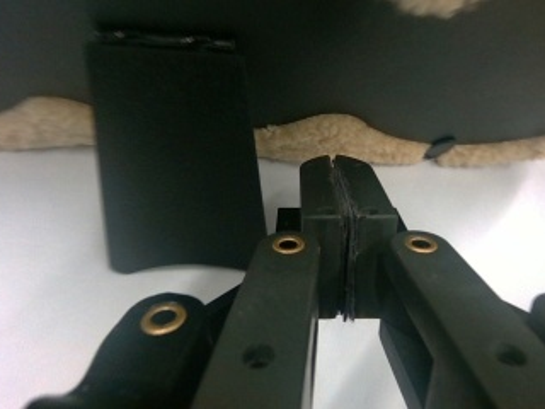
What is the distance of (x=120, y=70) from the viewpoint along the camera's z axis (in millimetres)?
100

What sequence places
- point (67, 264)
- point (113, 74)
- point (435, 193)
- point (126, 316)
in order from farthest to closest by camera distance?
point (435, 193)
point (67, 264)
point (113, 74)
point (126, 316)

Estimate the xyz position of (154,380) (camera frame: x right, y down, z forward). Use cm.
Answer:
(-1.6, 2.4, 5.2)

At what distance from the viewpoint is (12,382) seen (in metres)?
0.108

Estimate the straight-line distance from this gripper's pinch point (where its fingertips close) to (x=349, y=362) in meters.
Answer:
0.055

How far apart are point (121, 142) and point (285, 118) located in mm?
56

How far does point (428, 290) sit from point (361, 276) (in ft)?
0.088

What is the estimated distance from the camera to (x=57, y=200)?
5.34 inches

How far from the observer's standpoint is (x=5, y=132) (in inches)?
5.50

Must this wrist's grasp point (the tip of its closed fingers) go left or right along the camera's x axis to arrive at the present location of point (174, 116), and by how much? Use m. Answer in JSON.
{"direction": "left", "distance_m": 0.042}

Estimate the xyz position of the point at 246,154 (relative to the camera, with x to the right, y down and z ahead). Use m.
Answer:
(-0.008, -0.015, 0.111)

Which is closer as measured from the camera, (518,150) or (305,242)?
(305,242)

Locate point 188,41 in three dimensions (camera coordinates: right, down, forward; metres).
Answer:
(-0.022, -0.043, 0.100)

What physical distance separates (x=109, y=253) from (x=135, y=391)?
0.257ft

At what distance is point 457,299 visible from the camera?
6.0 centimetres

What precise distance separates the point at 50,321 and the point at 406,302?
104 millimetres

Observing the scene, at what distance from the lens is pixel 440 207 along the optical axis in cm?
14.3

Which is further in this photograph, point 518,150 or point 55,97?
point 518,150

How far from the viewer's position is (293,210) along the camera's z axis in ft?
0.332

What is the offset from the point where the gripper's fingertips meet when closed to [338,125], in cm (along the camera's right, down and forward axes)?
(1.0, -2.5, 3.1)

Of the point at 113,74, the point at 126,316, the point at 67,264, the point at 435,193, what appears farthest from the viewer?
the point at 435,193

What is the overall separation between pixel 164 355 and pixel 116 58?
77 millimetres

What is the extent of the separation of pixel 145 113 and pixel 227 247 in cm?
4.4

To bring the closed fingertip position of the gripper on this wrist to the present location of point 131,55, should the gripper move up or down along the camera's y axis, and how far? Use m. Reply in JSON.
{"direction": "up", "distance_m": 0.034}

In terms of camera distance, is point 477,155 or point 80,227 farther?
point 477,155

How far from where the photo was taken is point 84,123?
134 mm

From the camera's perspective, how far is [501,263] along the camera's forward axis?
0.433 feet
